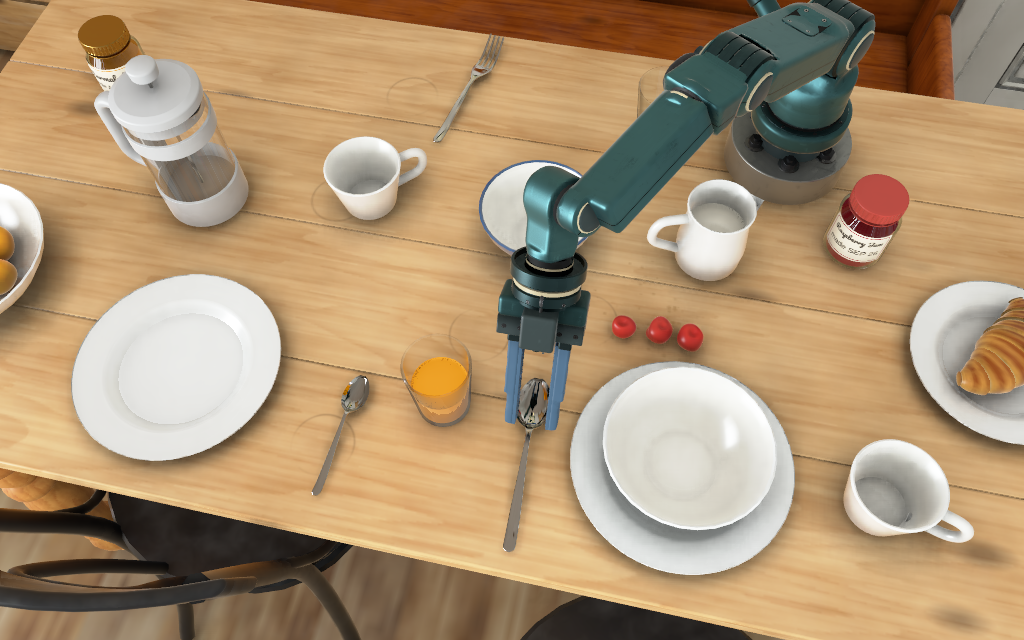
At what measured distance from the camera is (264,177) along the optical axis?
1090mm

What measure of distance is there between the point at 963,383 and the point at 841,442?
0.141 metres

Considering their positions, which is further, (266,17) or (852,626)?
(266,17)

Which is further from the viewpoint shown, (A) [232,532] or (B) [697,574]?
(A) [232,532]

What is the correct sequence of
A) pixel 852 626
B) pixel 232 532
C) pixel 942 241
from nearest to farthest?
1. pixel 852 626
2. pixel 942 241
3. pixel 232 532

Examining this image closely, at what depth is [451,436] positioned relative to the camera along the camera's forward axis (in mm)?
911

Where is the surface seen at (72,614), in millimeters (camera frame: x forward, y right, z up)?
(1551, -805, -539)

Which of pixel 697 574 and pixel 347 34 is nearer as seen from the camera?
pixel 697 574

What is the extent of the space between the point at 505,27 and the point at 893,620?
1262 mm

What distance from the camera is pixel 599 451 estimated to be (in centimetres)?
88.4

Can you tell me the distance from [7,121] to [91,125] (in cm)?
11.7

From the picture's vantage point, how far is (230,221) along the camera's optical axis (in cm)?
105.6

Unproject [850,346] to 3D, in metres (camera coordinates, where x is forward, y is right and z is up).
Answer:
(0.956, 0.382, -0.030)

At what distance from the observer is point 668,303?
98.8 centimetres

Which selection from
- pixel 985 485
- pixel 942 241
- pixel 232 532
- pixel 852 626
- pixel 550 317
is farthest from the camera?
pixel 232 532

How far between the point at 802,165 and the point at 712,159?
0.380 ft

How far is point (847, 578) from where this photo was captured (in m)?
0.831

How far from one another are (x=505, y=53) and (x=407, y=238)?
1.101ft

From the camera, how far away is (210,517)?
3.847 feet

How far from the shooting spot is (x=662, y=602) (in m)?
0.823

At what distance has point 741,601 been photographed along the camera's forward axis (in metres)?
0.823

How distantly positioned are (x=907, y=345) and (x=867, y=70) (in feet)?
2.715

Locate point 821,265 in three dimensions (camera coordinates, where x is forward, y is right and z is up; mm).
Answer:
(1010, 369, 65)
